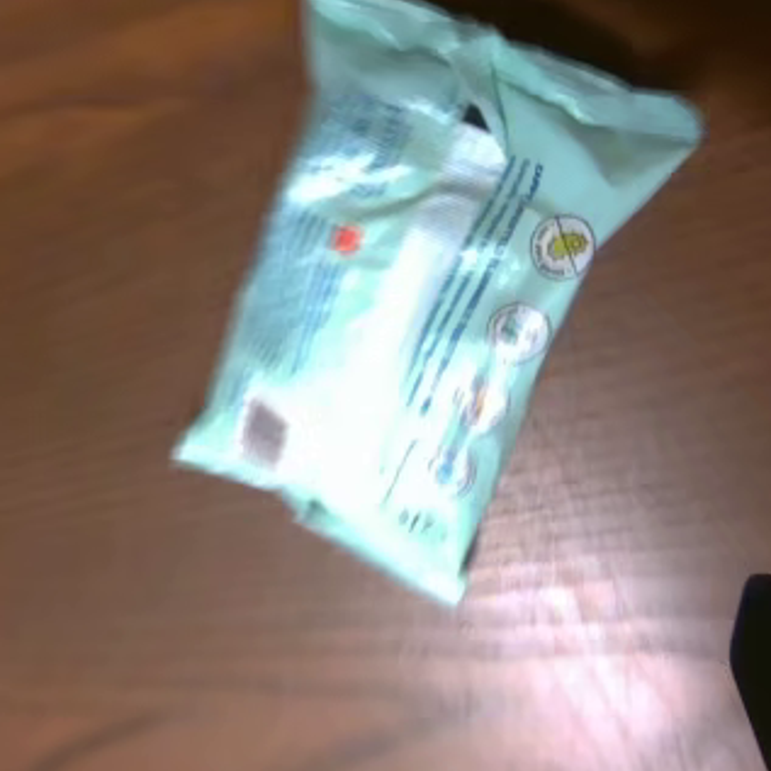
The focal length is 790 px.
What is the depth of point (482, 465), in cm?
17.7
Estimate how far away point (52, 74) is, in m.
0.22
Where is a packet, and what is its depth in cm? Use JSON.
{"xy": [480, 156], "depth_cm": 15.8}
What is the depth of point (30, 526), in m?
0.26
